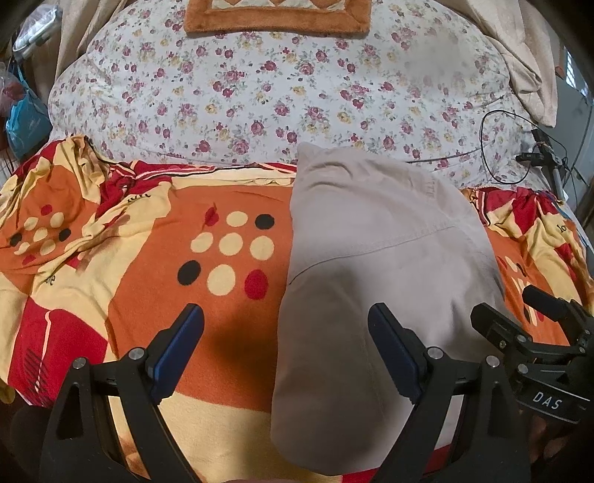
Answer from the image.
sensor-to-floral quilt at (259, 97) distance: 37.8 centimetres.
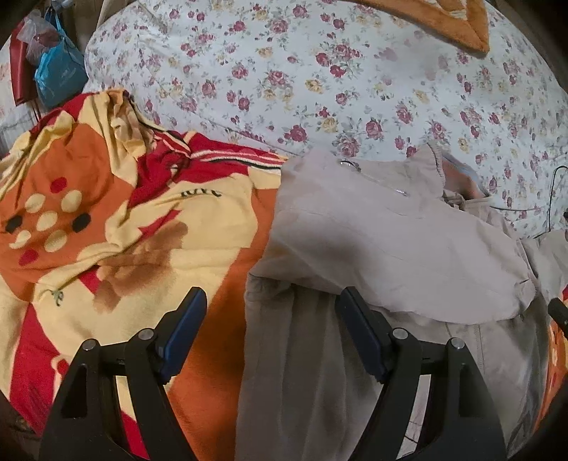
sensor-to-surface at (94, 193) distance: 23.8 centimetres.
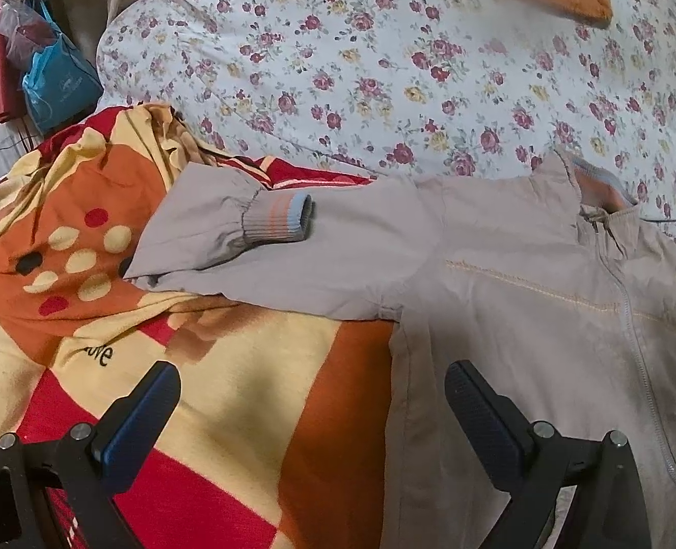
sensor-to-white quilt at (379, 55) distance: 33.6 centimetres.
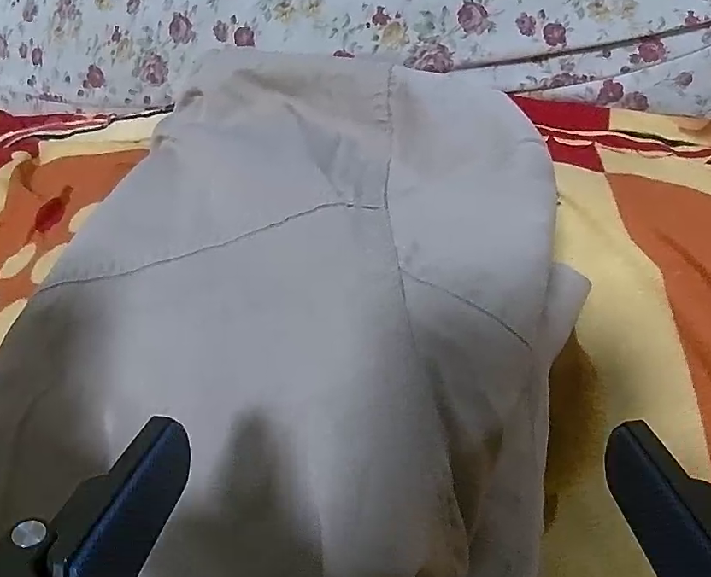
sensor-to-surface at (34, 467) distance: 14.4 centimetres.
